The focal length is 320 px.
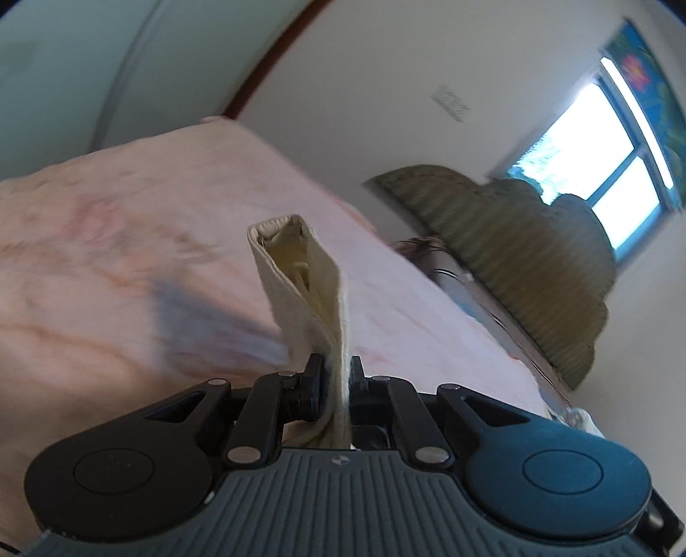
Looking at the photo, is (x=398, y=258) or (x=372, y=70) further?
(x=372, y=70)

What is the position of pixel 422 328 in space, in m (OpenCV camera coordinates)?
(0.167, 0.080, 0.632)

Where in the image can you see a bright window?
(600,171)

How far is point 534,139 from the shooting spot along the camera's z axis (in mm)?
1277

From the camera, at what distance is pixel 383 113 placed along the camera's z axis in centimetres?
132.7

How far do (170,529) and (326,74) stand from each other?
5.298ft

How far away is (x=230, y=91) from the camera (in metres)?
1.231

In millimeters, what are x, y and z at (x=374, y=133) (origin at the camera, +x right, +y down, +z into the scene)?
(166, -732, 1379)

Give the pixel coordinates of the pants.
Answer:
(300,282)

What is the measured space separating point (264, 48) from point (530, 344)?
2.227 meters

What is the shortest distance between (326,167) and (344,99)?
13.97 inches

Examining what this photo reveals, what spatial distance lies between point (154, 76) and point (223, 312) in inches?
35.94

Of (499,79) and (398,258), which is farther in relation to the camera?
(499,79)

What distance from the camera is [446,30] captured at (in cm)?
107.6

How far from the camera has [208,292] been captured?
1.014ft

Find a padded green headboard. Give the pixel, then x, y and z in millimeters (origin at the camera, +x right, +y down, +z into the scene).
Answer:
(528, 257), at (1019, -170, 1519)

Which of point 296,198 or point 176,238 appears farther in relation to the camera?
point 296,198

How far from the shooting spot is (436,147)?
53.87 inches

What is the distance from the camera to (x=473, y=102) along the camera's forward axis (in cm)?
123.9

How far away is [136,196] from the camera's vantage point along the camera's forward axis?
299 mm
